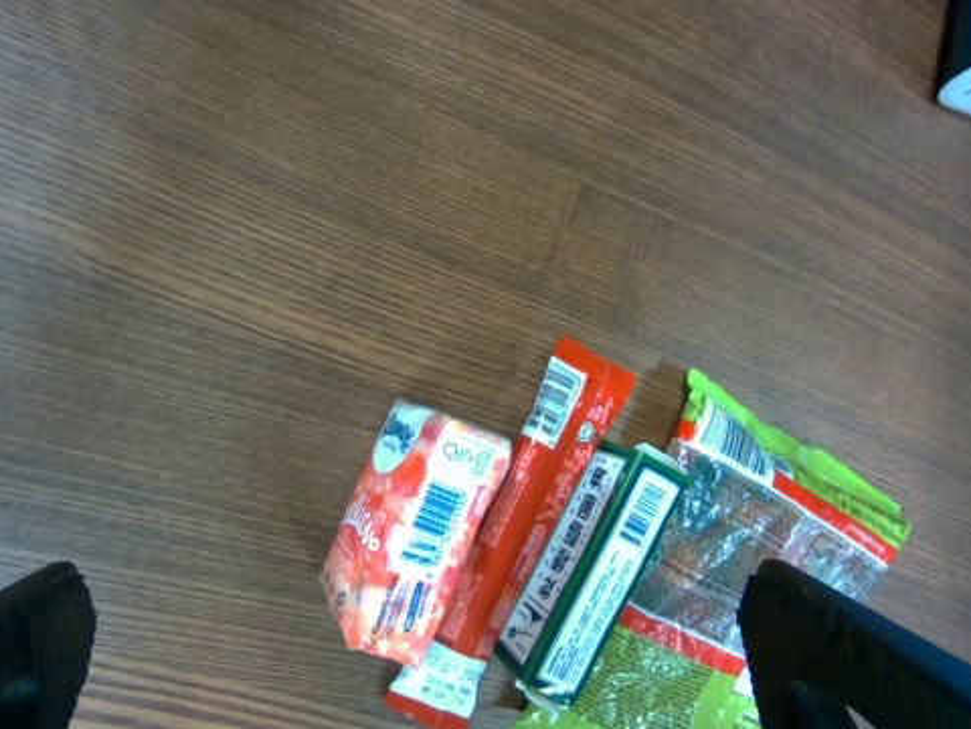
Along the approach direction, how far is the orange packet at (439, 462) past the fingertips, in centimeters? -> around 8.9cm
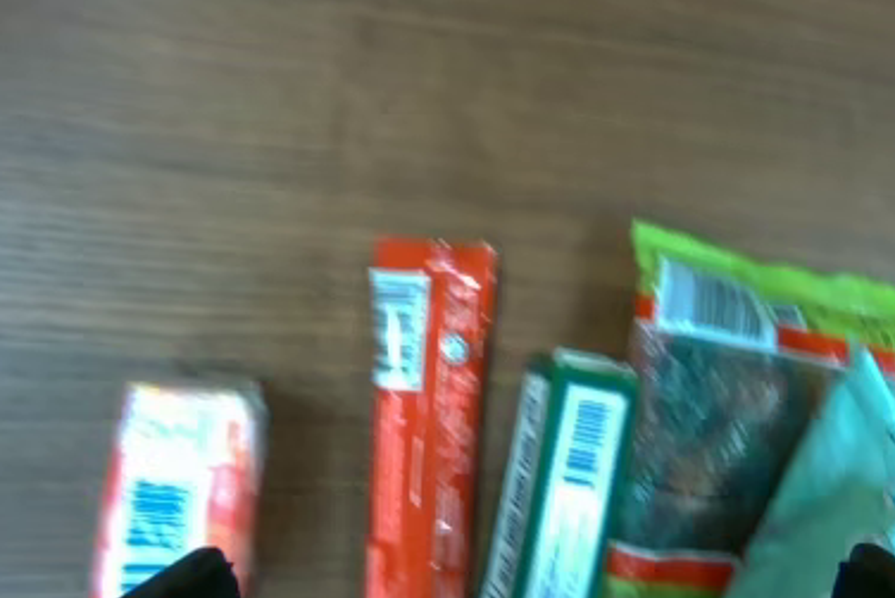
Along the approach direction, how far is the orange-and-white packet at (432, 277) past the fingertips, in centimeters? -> around 13.2cm
